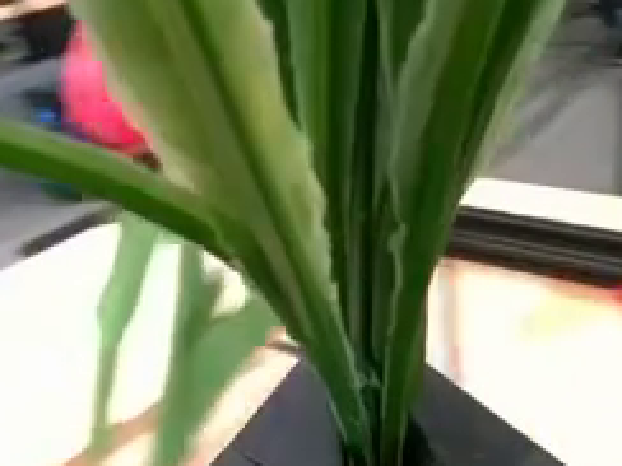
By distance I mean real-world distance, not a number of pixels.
The segment joining point 511,299 and point 70,289 has a length of 0.38 meters.
Point 396,207 and point 52,278 sit about 0.44 meters from each other.
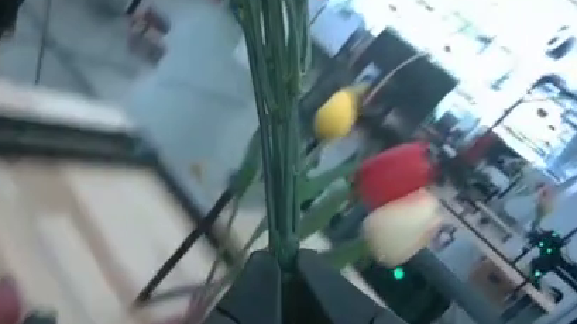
The segment joining point 146,26 and point 509,235 has a length of 3.65 meters.
Point 110,214 and point 106,48 sit about 3.39 meters from each other.
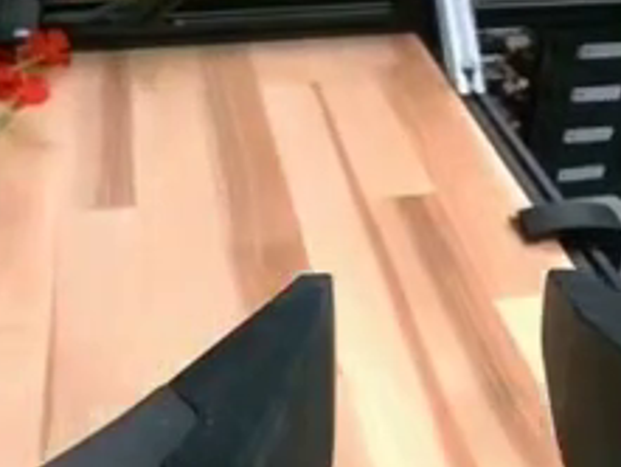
The segment joining point 170,192 and point 324,437 has a length of 0.47 meters.
Point 358,319 and point 293,37 sit about 0.34 meters from each other.
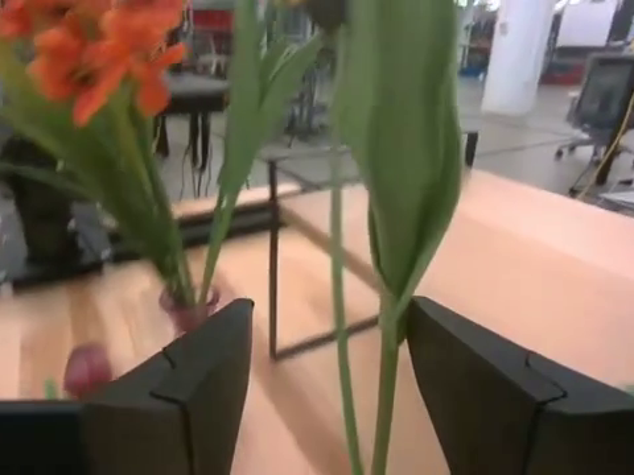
The segment joining point 102,40 and point 132,140 has a length of 0.05 meters.
Point 64,387 and point 291,292 sit about 0.24 meters from each other.
